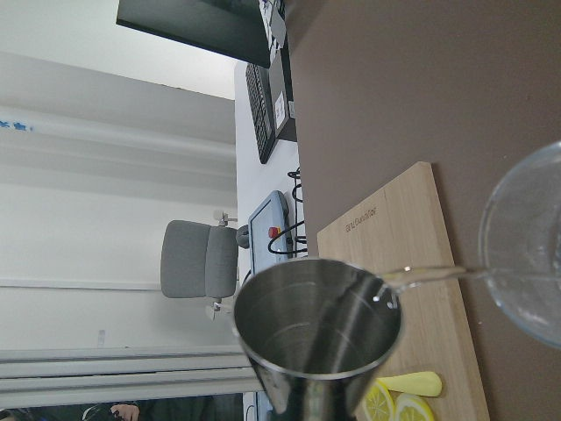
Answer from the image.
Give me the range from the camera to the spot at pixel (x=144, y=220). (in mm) It's 2632 mm away.
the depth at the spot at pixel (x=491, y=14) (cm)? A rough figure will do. Close to 39 cm.
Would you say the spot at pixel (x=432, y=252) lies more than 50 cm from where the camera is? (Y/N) N.
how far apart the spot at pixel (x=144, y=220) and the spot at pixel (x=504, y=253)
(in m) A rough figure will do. They're about 2.66 m apart.
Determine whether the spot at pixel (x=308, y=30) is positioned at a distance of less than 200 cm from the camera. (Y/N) Y.
